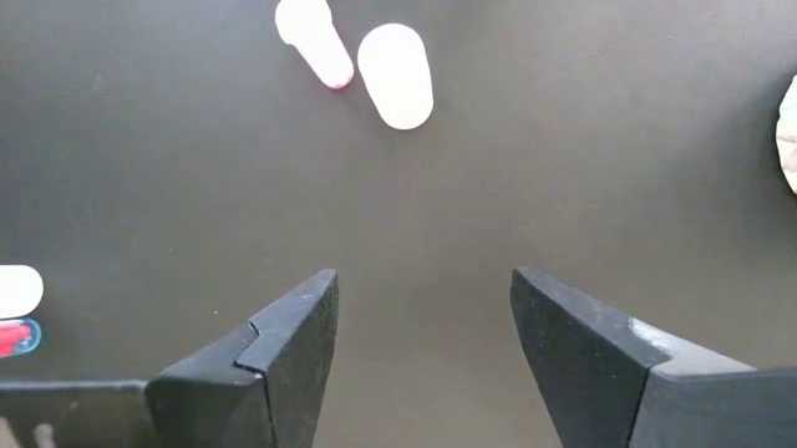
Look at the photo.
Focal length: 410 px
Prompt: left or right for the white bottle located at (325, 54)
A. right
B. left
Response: B

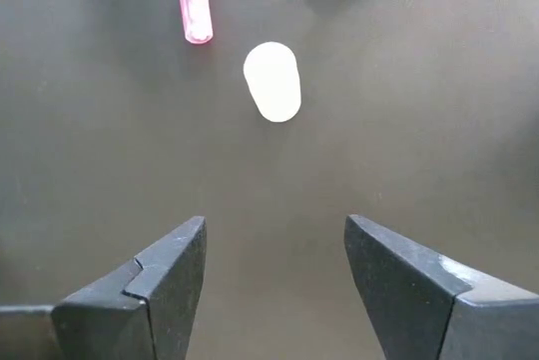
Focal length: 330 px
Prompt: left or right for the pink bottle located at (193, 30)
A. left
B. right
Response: A

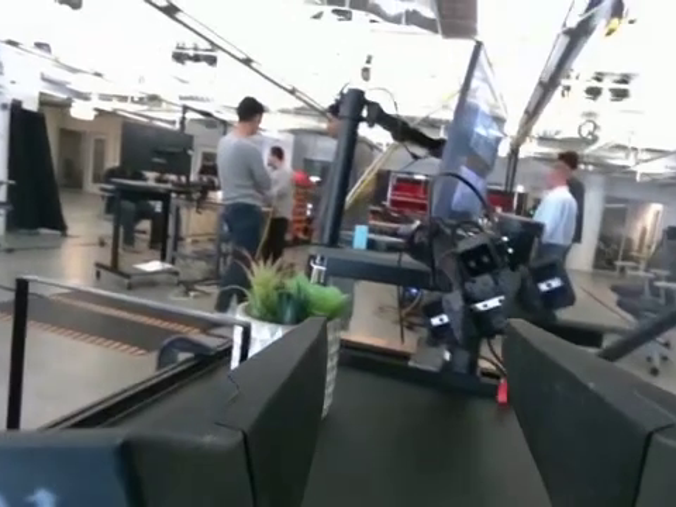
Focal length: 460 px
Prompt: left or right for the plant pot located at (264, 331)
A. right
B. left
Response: B

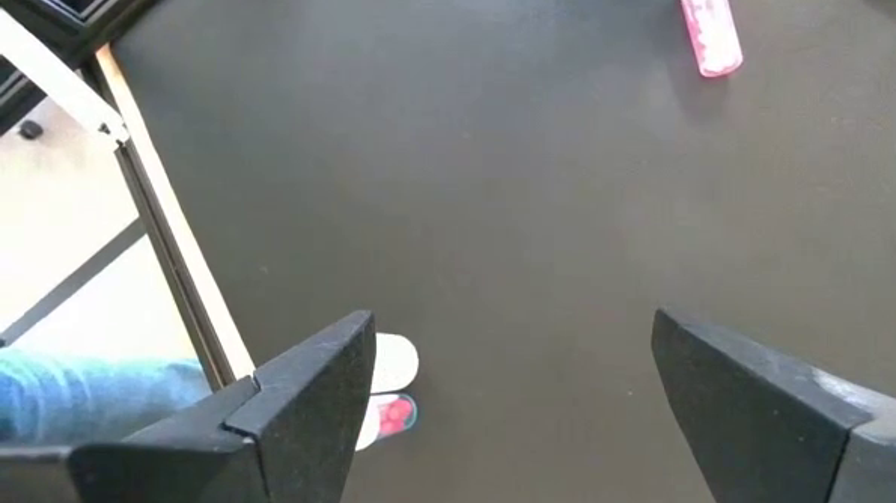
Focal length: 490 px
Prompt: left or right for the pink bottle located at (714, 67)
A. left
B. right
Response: B

